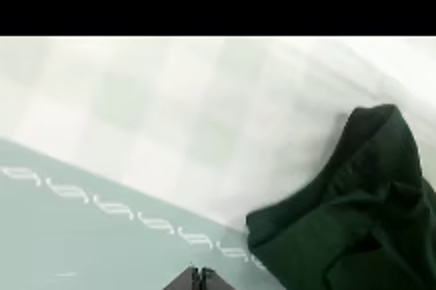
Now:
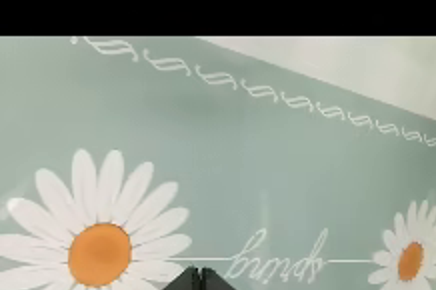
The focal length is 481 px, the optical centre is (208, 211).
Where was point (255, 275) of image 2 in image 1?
out of view
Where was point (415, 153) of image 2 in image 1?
out of view
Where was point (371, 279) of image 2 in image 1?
out of view
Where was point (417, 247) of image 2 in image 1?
out of view
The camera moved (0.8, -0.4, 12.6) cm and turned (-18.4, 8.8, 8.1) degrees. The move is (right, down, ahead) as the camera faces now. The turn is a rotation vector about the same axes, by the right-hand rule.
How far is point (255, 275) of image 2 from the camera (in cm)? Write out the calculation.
In image 1: out of view, so can't triangulate
Depth ~ 33.8 cm
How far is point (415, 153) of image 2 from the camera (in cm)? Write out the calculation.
In image 1: out of view, so can't triangulate
Depth ~ 41.3 cm
